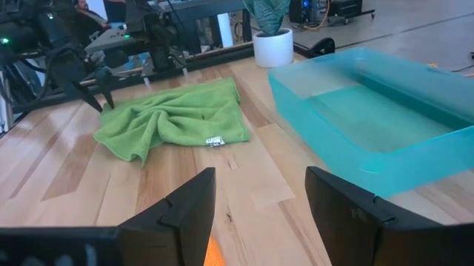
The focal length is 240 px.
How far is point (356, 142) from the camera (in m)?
0.32
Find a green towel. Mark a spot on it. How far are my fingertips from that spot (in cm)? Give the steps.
Where the fingertips would meet: pixel (259, 174), depth ≈ 10.9 cm
Green towel: pixel (183, 115), depth ≈ 44.9 cm
Ahead = object depth - fingertip depth = 44.9 - 10.9 = 34.0 cm
Right of the fingertips ≈ -11.0 cm
Down from the fingertips ≈ -5.2 cm
Distance = √(ahead² + right² + down²) = √(34.0² + (-11.0)² + (-5.2)²) = 36.1 cm
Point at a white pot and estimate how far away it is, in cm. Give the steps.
Pixel: (272, 47)
Edges: (254, 51), (292, 45)
Size in the image = √((292 - 254)² + (51 - 45)²) = 38 px
Real size ≈ 9.6 cm
Depth = focal length × real size / size in the image = 240 × 9.6 / 38 = 60.6 cm
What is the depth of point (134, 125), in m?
0.44
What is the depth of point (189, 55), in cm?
73.9
